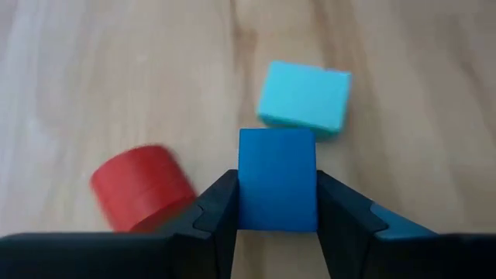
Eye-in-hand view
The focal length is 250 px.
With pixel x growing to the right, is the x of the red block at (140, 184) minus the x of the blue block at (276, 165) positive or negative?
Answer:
negative
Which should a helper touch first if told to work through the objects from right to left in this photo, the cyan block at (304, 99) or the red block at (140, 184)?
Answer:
the cyan block
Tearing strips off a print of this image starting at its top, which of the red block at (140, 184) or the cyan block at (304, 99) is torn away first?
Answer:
the cyan block
